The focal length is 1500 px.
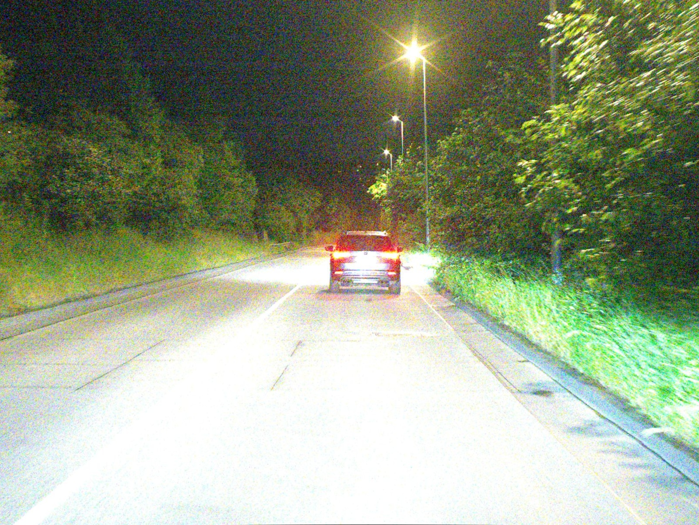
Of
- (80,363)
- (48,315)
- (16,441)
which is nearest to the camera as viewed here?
(16,441)

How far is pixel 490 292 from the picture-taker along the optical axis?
27525 mm

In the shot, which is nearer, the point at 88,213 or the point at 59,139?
the point at 88,213

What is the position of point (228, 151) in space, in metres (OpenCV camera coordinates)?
(-5.54, -5.04, 68.66)

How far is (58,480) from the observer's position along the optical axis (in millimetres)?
9405

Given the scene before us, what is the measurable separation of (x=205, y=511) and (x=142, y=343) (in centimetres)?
1237

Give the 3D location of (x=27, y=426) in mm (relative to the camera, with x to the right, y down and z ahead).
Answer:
(-2567, 1297, 11958)

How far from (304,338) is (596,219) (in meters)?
8.67

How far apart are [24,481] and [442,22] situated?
67.0m

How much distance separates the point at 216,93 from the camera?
68.7m

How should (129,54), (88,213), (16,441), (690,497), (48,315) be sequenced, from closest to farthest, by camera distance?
(690,497), (16,441), (48,315), (88,213), (129,54)

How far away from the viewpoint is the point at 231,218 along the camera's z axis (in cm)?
7687

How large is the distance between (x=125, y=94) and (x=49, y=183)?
374 inches

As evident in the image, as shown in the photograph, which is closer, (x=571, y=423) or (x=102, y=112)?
(x=571, y=423)

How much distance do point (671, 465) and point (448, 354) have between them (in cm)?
909

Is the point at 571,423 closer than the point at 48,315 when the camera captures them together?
Yes

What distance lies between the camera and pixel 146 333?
73.3 feet

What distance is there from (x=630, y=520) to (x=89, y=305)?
22.1m

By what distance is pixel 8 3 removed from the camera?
4602 cm

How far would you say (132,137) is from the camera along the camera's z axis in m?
40.8

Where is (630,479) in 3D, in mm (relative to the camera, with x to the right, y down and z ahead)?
(1776, 1364, 9462)

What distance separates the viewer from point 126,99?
45581 mm

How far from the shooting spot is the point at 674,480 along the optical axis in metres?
9.46
